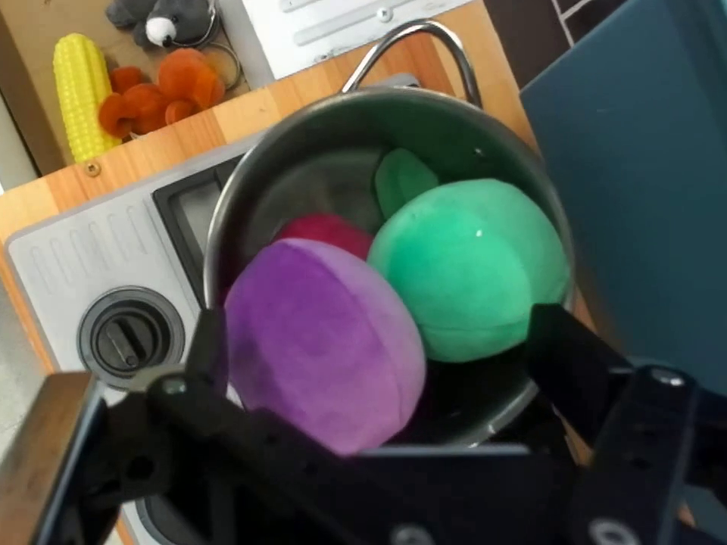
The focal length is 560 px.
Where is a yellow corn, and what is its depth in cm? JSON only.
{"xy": [83, 85], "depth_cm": 33.5}
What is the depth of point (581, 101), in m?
0.214
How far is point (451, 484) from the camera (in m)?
0.087
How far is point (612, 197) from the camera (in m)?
0.220
